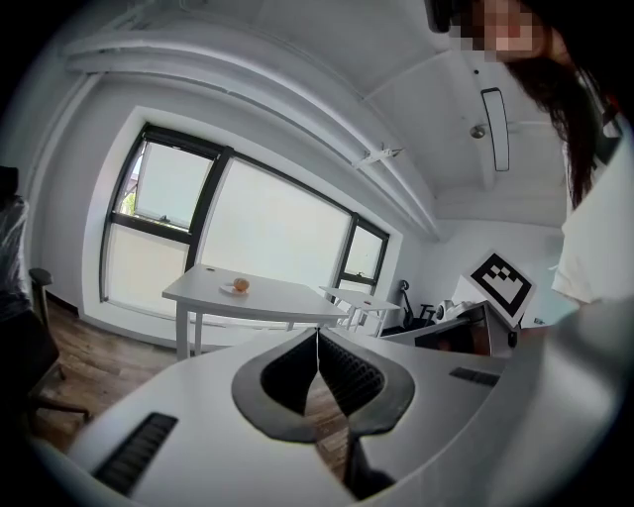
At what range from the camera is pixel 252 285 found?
0.844 meters

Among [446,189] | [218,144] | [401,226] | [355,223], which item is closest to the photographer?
[218,144]

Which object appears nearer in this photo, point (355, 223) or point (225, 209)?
point (225, 209)

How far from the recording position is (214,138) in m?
0.948

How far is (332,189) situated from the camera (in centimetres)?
151.9

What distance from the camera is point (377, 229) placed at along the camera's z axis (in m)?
2.313

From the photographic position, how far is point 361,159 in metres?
1.200

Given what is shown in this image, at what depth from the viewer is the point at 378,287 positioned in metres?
2.375

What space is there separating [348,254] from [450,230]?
2353mm

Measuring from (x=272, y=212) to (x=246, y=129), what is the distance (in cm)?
80.7

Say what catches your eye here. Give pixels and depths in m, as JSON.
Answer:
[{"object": "food", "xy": [240, 286], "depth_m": 0.671}]

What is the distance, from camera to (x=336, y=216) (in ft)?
6.324

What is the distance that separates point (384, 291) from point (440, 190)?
2.687 m

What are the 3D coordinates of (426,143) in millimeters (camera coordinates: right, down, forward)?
(1699, -1725, 1704)

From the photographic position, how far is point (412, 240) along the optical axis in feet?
8.220

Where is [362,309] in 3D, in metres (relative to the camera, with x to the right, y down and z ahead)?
(0.355, 0.450, 1.125)

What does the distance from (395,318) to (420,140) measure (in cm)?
315.4

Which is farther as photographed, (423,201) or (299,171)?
(423,201)
